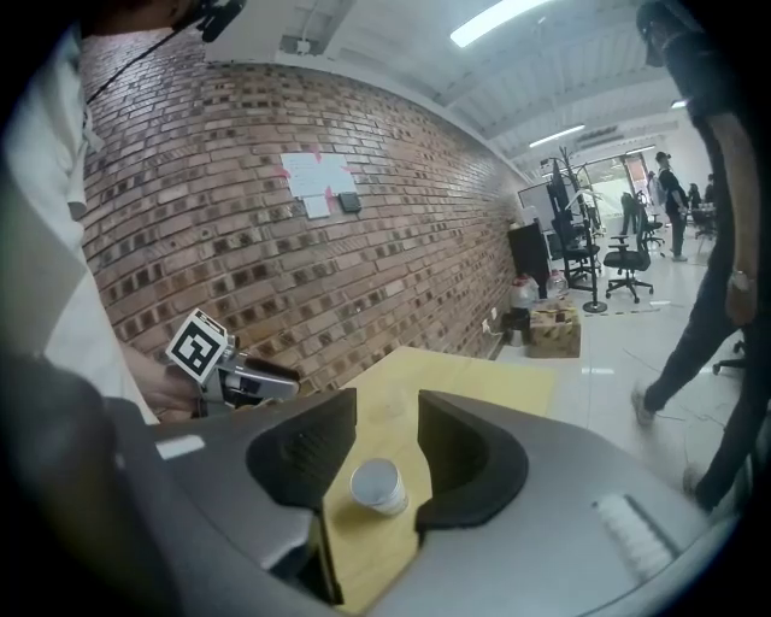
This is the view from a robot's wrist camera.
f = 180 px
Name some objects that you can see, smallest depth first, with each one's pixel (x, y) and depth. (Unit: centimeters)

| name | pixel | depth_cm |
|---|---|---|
| white paper sheet | [309, 174] | 61.4 |
| clear plastic bottle | [523, 295] | 161.3 |
| whiteboard | [536, 197] | 240.5 |

